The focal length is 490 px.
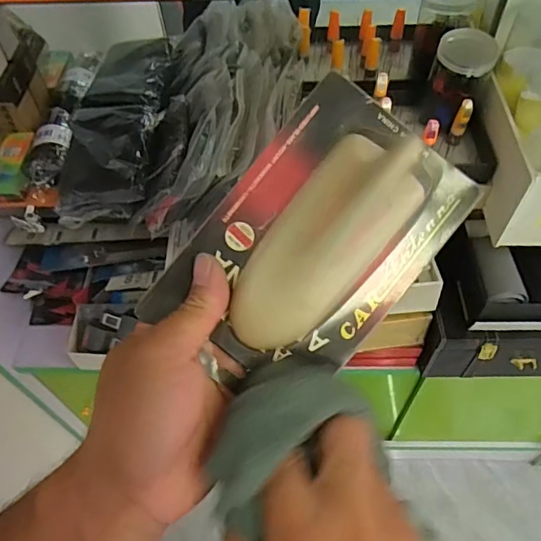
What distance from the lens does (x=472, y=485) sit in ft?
4.504

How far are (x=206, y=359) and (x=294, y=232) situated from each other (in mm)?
86

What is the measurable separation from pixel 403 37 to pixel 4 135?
0.653 meters

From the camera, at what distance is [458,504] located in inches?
51.55

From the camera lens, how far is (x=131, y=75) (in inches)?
33.44

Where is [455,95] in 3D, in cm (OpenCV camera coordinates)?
(24.4, -23.2, 65.0)

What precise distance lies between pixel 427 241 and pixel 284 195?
0.284ft

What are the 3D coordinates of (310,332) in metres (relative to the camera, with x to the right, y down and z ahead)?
(0.023, 0.035, 0.276)

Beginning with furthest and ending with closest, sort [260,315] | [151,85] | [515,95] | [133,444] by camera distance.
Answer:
[151,85] > [515,95] > [260,315] > [133,444]

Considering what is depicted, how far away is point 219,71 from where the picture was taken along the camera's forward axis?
701 mm

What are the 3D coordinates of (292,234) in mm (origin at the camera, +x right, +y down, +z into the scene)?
(12, -19, 253)

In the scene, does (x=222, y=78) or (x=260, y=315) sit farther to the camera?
(x=222, y=78)

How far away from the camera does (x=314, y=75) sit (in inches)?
30.74

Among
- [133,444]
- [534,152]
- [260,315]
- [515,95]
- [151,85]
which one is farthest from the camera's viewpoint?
[151,85]

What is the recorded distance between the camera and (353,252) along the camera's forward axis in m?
0.252

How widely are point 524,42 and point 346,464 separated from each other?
611 millimetres

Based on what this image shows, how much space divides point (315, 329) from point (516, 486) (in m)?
1.347

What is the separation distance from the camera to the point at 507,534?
1265 millimetres

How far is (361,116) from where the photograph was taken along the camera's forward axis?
0.283 metres

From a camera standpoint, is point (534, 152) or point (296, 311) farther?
point (534, 152)

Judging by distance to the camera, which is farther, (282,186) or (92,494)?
(282,186)

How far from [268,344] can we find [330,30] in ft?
2.276

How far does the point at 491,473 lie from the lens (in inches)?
53.28
